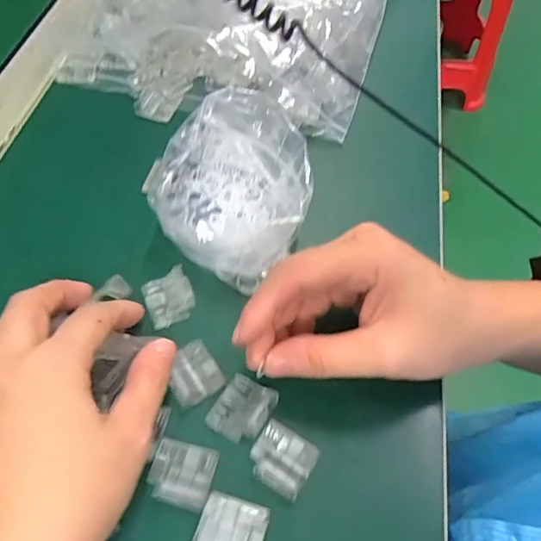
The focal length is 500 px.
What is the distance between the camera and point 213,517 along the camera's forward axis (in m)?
0.220

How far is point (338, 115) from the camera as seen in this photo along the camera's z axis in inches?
14.46

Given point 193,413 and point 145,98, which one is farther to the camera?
point 145,98

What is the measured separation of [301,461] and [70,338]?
0.117 meters

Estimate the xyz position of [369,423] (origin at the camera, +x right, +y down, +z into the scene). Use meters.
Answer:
(0.051, 0.078, 0.256)

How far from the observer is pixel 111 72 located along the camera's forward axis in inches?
15.32

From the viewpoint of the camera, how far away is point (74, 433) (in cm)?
18.4

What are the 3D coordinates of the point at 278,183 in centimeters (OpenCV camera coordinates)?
(0.5, -5.4, 30.9)

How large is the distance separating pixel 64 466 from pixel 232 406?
0.091 meters

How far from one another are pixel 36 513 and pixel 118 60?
334 mm

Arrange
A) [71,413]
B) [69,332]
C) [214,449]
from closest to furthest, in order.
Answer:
1. [71,413]
2. [69,332]
3. [214,449]

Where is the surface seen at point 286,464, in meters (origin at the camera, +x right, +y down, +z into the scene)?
(0.007, 0.090, 0.232)

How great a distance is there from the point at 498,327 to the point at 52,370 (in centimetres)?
19.6

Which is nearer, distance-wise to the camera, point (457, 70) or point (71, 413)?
point (71, 413)

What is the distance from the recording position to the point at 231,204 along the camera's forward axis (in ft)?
1.000

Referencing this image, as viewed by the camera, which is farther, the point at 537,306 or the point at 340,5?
the point at 340,5

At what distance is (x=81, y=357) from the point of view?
204 millimetres

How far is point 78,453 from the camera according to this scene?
0.593 feet

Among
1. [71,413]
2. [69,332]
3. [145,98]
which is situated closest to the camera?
[71,413]

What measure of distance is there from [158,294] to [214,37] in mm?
177

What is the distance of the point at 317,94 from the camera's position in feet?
1.219

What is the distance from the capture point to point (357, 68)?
1.322ft

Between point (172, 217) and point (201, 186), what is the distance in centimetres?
4.4
